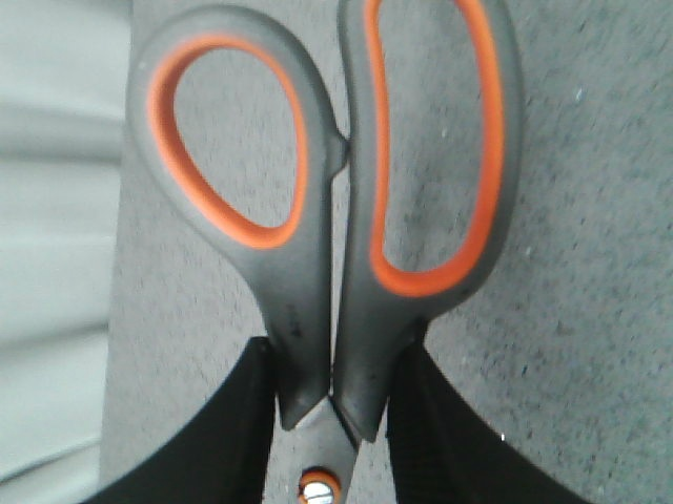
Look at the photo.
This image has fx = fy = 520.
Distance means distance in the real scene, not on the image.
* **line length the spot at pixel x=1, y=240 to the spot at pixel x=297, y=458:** 37.2 centimeters
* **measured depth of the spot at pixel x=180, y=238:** 45.5 centimeters
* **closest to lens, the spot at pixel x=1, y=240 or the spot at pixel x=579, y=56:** The spot at pixel x=579, y=56
